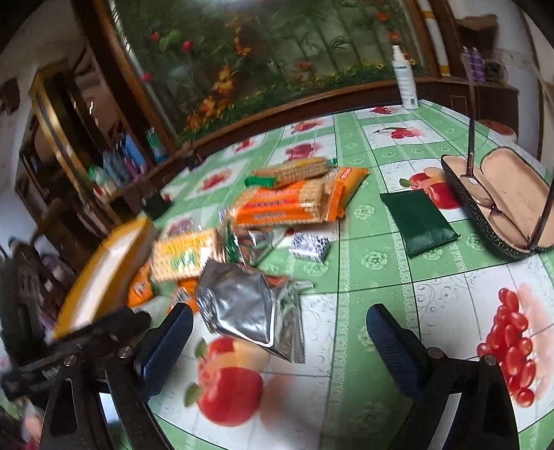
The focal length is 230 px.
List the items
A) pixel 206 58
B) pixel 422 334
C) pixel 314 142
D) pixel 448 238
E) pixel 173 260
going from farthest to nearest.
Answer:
pixel 206 58 → pixel 314 142 → pixel 173 260 → pixel 448 238 → pixel 422 334

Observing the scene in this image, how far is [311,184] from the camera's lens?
230mm

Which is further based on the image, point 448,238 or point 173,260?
point 173,260

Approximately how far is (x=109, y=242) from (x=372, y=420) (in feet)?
1.84

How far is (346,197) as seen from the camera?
24.1cm

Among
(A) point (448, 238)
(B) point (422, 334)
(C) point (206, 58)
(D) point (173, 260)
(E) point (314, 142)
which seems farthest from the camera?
(C) point (206, 58)

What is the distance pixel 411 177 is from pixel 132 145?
1.86 metres

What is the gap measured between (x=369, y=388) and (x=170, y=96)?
1711mm

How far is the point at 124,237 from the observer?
0.41 meters

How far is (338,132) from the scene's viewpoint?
17.38 inches

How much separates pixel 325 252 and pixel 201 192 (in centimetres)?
35.6

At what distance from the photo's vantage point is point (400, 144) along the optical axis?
1.020 ft

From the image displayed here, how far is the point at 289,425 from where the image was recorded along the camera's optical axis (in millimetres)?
100

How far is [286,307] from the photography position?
0.509 feet

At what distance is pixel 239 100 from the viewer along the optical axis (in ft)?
4.06

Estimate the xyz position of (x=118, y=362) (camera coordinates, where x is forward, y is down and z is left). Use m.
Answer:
(0.053, 0.048, 0.057)

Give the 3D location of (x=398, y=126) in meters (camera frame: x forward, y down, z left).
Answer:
(0.369, -0.201, -0.241)

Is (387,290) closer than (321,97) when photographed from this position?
Yes

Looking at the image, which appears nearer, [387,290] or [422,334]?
[422,334]

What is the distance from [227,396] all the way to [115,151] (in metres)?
2.04

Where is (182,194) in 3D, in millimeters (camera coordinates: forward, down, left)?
(533, -81, 241)

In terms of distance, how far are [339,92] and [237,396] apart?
51.71 inches

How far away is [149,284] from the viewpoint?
26.6 cm
